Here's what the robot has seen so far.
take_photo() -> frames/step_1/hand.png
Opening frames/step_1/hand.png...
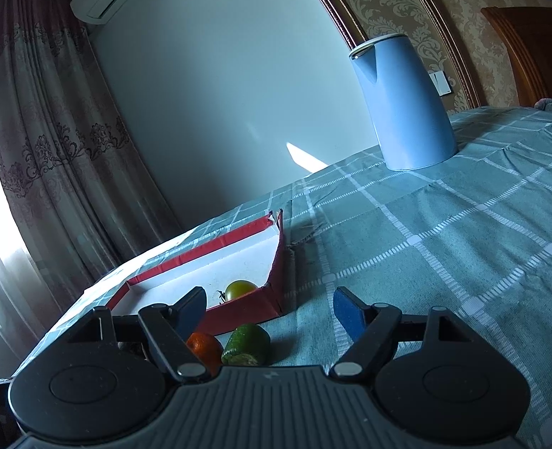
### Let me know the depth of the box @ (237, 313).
22.3cm

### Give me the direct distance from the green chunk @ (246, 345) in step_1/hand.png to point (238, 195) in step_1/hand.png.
113.8cm

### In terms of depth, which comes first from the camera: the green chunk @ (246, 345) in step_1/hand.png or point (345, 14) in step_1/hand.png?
The green chunk @ (246, 345) in step_1/hand.png

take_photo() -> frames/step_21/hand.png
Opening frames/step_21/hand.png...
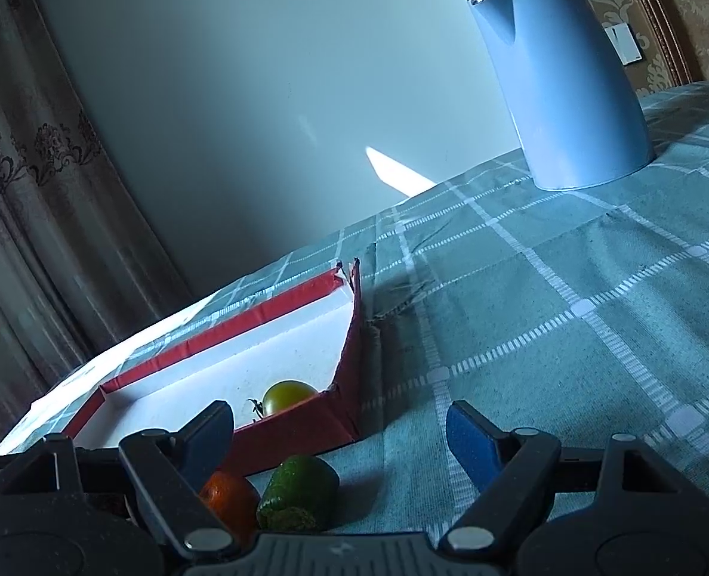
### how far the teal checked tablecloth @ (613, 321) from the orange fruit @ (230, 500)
20.4cm

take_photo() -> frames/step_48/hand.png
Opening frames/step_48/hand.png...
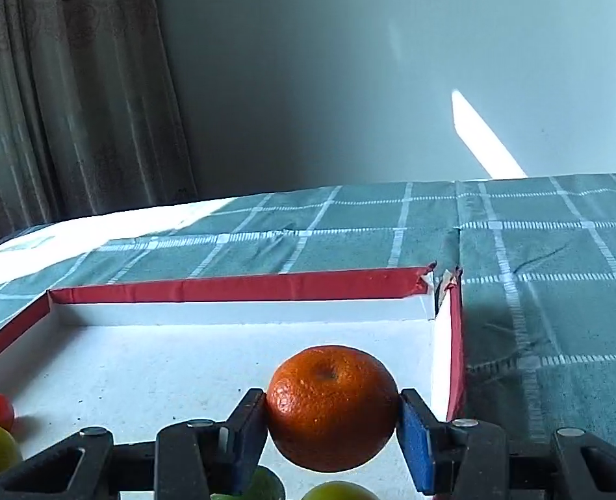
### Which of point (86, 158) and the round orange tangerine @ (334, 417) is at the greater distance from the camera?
Point (86, 158)

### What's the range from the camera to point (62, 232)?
66.6cm

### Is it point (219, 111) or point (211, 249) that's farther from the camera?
Point (219, 111)

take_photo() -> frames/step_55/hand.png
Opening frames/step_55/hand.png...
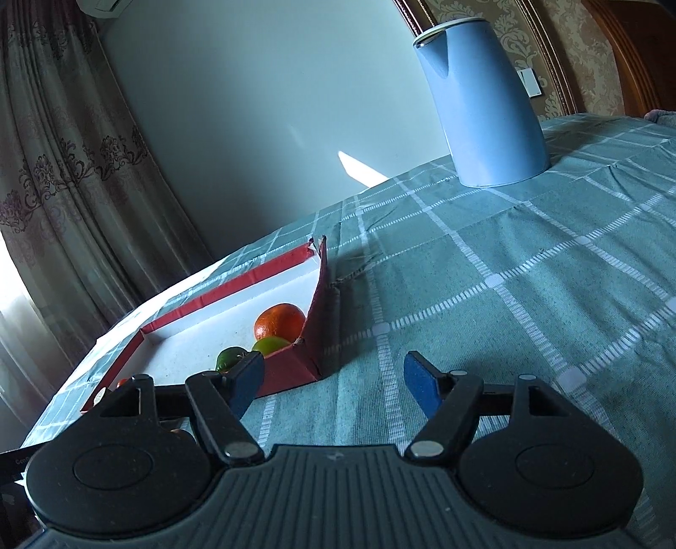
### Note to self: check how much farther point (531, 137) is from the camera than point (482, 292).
11.3cm

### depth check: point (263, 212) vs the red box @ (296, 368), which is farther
Point (263, 212)

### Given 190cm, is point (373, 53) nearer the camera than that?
Yes

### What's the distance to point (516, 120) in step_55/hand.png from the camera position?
30.6cm

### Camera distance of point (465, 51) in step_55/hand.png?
28.1cm

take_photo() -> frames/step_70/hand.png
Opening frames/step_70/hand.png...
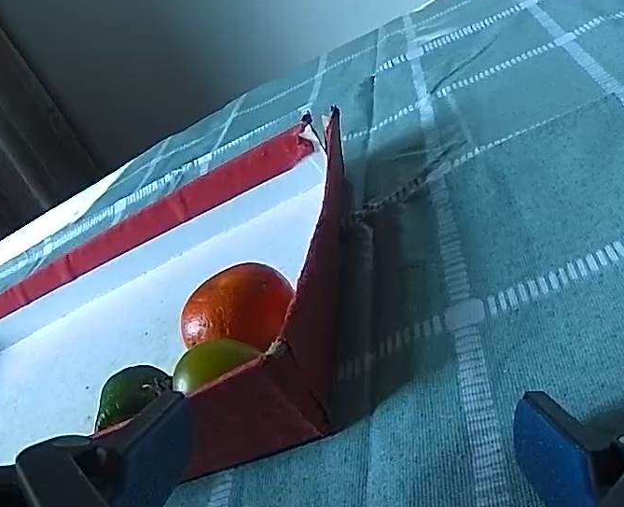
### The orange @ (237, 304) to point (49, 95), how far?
131.5cm

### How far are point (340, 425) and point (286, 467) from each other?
2.1cm

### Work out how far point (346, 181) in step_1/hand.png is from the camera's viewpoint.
48.1cm

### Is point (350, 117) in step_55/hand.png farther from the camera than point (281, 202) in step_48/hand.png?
Yes

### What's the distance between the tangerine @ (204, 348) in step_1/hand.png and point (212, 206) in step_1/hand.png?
121.1cm

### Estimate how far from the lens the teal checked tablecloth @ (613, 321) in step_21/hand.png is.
19.9cm

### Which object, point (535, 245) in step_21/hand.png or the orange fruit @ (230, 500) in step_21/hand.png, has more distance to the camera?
Point (535, 245) in step_21/hand.png

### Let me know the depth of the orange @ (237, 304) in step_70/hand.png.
23.9cm

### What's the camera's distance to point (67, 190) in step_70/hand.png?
140.1cm

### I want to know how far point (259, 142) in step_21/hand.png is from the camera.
116.4cm

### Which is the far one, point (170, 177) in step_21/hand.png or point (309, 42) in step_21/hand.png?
Point (170, 177) in step_21/hand.png

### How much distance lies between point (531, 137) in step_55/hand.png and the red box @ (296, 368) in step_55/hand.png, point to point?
38.3cm

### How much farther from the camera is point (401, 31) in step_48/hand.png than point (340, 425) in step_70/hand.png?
75.2cm

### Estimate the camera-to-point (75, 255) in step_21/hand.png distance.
107.4cm

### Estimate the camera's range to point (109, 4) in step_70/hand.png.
122.5cm

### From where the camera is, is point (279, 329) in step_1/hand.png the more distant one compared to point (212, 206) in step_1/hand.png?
No

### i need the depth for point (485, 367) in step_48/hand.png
24.2cm

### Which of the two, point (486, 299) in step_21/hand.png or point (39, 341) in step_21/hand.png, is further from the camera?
Point (39, 341) in step_21/hand.png

